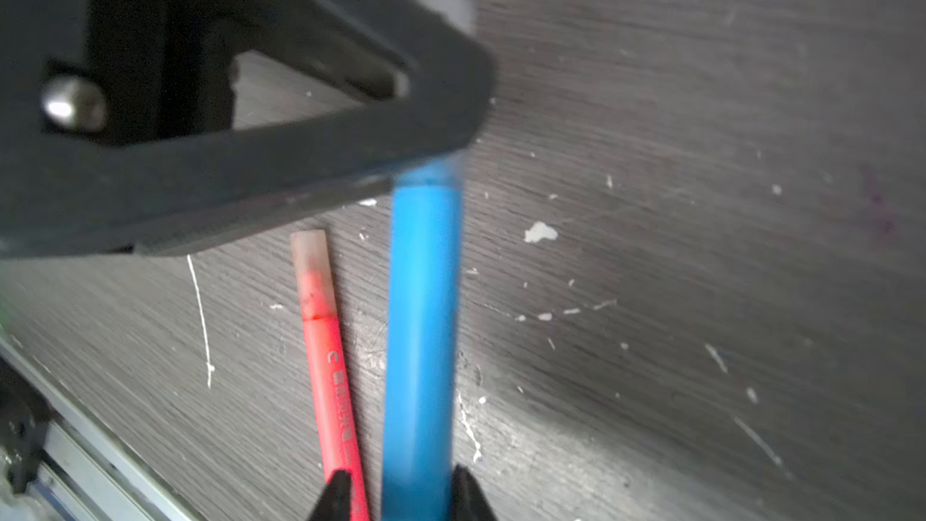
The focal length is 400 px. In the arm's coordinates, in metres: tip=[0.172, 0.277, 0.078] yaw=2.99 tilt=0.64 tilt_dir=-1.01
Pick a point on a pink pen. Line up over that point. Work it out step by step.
Pink pen: at (331, 395)
Spot straight below the gripper: (401, 489)
Error right in the image ~ -0.057 m
Error up in the image ~ -0.002 m
Image right, in the arm's axes = (cos(yaw), sin(yaw)) = (cos(2.99), sin(2.99)) = (-0.989, 0.151)
Image up, in the arm's axes = (-sin(yaw), cos(yaw)) = (-0.151, -0.989)
Move = error right * image right + error up * image up = -0.057 * (-0.989, 0.151) + (-0.002) * (-0.151, -0.989) = (0.057, -0.007) m
Target = tip + move = (0.172, 0.277) + (0.057, -0.007) = (0.229, 0.270) m
Length of the move = sqrt(0.057**2 + (-0.007)**2) = 0.057 m
Lined up to begin with (within 0.02 m)? 0.057 >= 0.02, so no
